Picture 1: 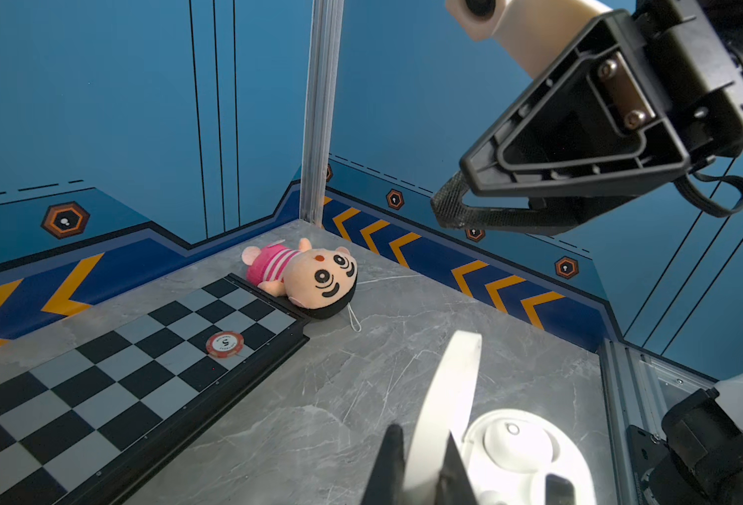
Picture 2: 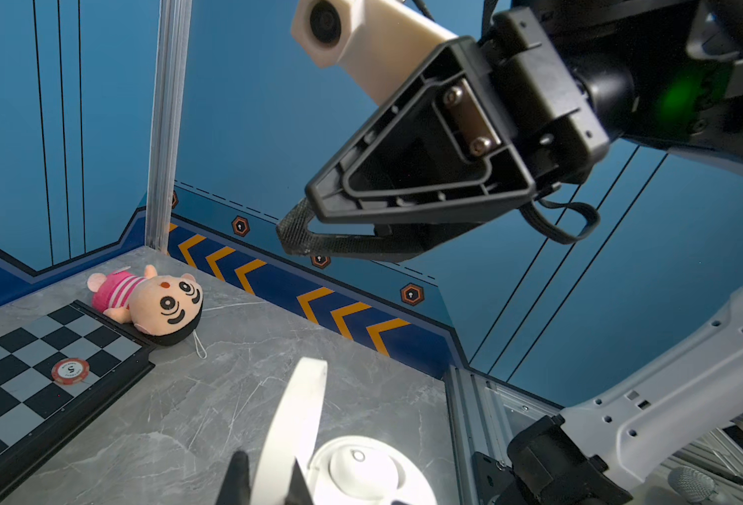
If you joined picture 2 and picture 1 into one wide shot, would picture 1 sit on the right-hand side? no
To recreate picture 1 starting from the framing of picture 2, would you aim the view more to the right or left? left
